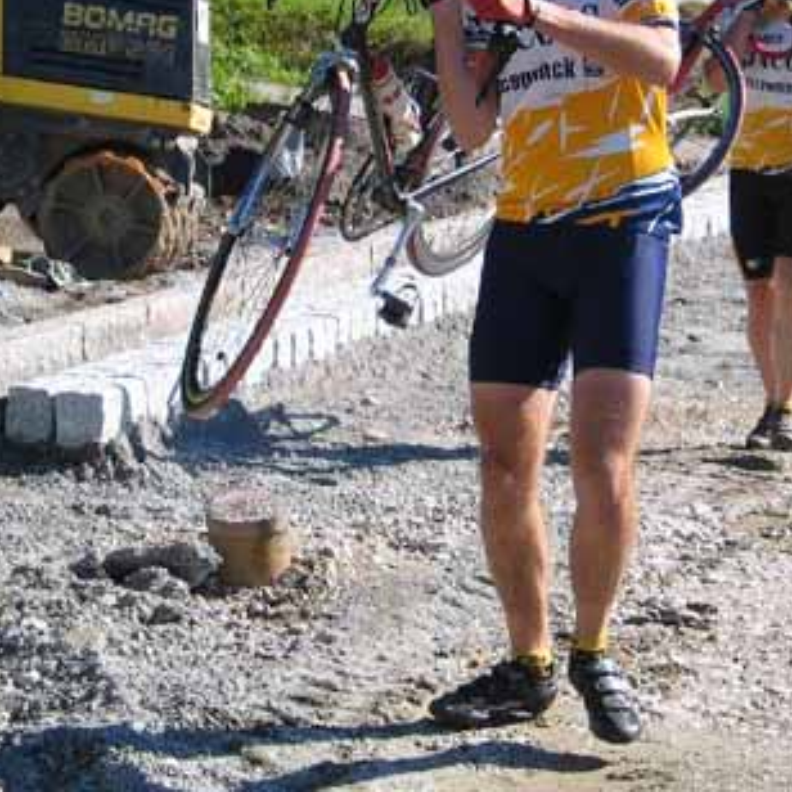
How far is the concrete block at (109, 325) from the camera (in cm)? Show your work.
Edge pixels: (77, 336), (150, 319)
Actual size ~ 26.4 cm
Size in the image = sqrt((150 - 77)**2 + (336 - 319)**2) = 75 px
Focal length ~ 2200 px
Distance from the camera = focal length * actual size / size in the image = 2200 * 26.4 / 75 = 774.4 cm
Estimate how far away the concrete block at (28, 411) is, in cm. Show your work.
Edge pixels: (29, 383), (29, 446)
Actual size ~ 18.9 cm
Size in the image = 446 - 383 = 63 px
Distance from the camera = focal length * actual size / size in the image = 2200 * 18.9 / 63 = 660.0 cm
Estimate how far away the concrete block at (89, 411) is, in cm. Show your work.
Edge pixels: (53, 414), (124, 414)
Actual size ~ 21.3 cm
Size in the image = 124 - 53 = 71 px
Distance from the camera = focal length * actual size / size in the image = 2200 * 21.3 / 71 = 660.0 cm
